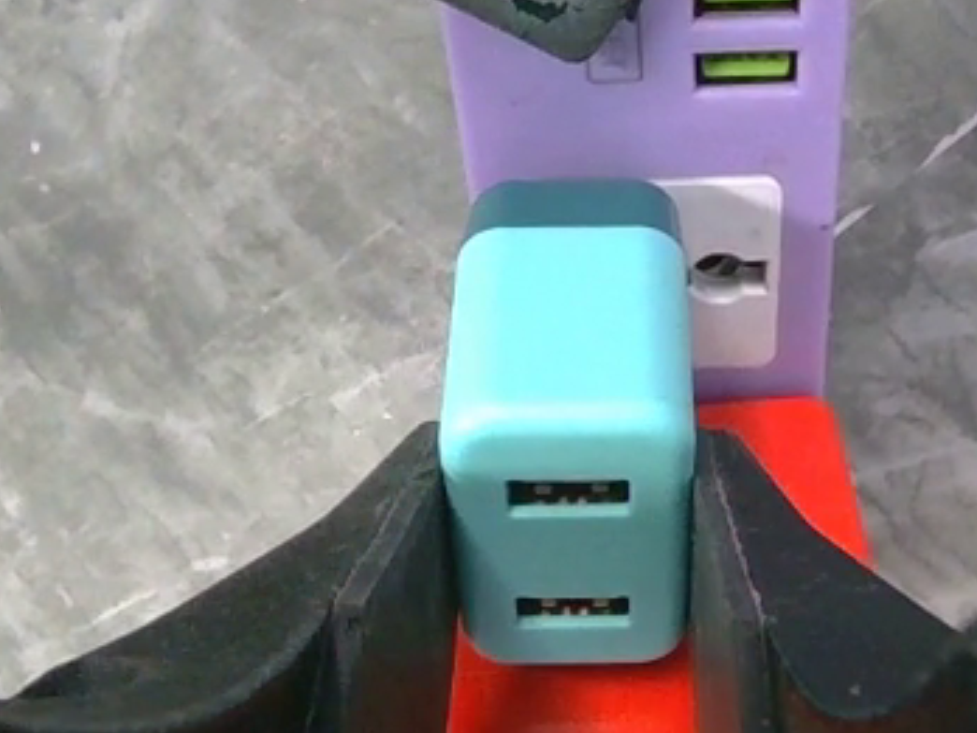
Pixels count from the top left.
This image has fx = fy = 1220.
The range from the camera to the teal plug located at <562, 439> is 12.1 cm.
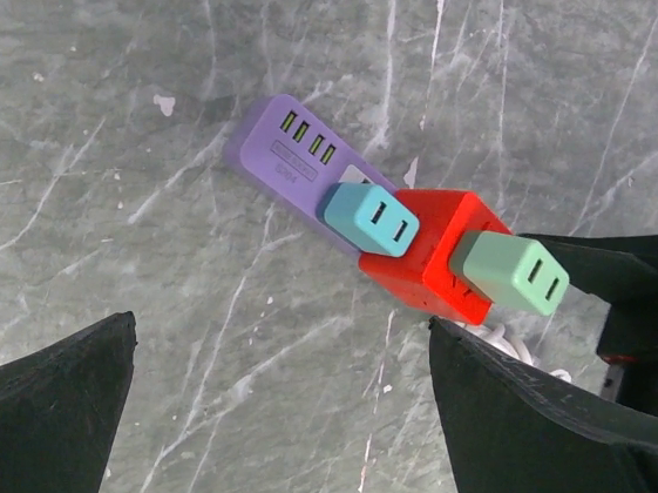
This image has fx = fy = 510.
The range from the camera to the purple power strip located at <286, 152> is 28.7 cm.
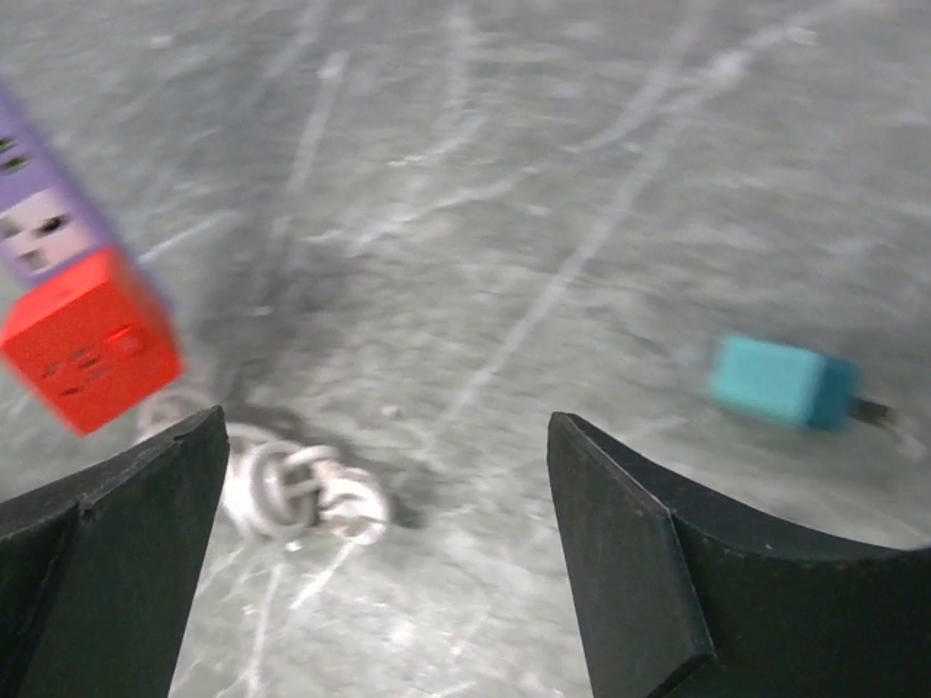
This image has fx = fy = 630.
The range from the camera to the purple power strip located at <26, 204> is 30.4 cm.
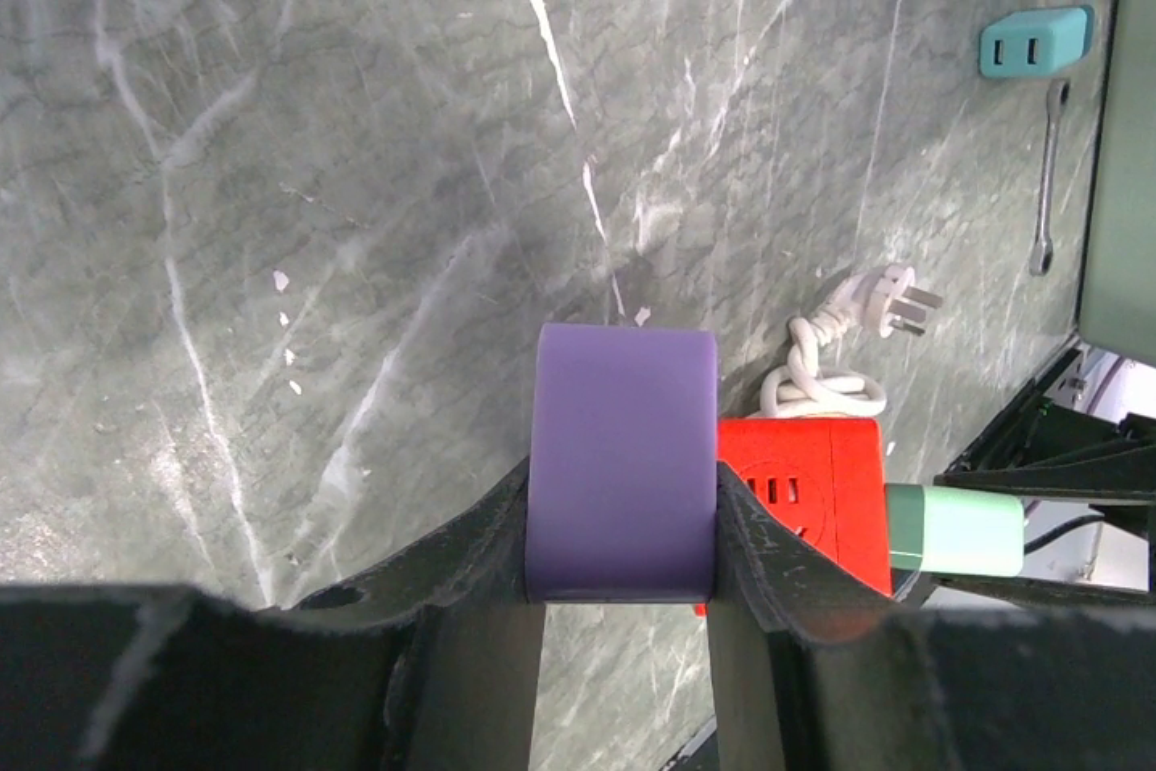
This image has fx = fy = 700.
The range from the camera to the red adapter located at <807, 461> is 21.4 cm.
